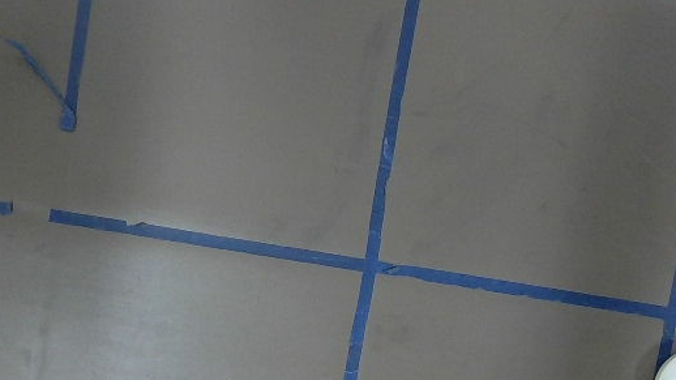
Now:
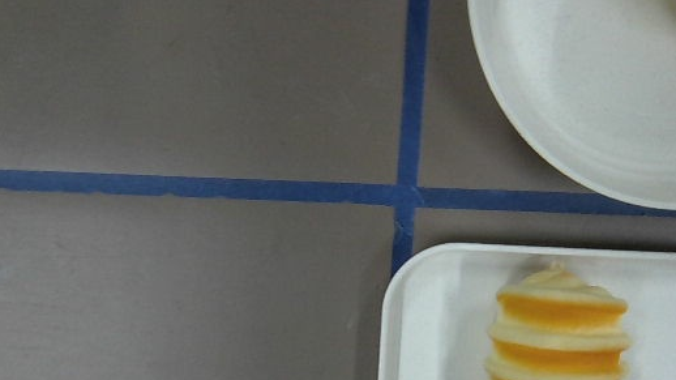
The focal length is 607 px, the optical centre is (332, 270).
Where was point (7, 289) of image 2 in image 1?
[406, 343]
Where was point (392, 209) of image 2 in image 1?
[662, 321]
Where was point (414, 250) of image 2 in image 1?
[673, 349]
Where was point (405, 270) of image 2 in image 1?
[670, 362]
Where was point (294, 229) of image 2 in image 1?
[600, 326]
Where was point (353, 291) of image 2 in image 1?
[631, 371]
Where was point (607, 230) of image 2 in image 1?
out of view
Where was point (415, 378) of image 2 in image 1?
out of view
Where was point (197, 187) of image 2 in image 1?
[543, 293]
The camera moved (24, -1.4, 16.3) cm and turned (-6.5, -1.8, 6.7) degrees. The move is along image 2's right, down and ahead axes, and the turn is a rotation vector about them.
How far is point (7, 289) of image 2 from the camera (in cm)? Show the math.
Same point in image 1: (406, 343)
Lens distortion: small
Corrected for the turn = (406, 343) rotated by (6.5, 1.8, -6.7) degrees = (429, 264)
Shift in x = 429 - 7 = 422 px
Pixels from centre = 429 - 332 = 97 px
Depth = (focal length * move right - pixels from centre * move ahead) / shift = (607 * 24 - 97 * 16.3) / 422 = (14568 - 1581.1) / 422 = 12986.9 / 422 = 30.8 cm
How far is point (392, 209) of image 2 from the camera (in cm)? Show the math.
Same point in image 1: (662, 321)
Lens distortion: small
Corrected for the turn = (662, 321) rotated by (6.5, 1.8, -6.7) degrees = (687, 212)
Shift in x = 687 - 392 = 295 px
Pixels from centre = 687 - 332 = 355 px
Depth = (focal length * move right - pixels from centre * move ahead) / shift = (607 * 24 - 355 * 16.3) / 295 = (14568 - 5786.5) / 295 = 8781.5 / 295 = 29.8 cm
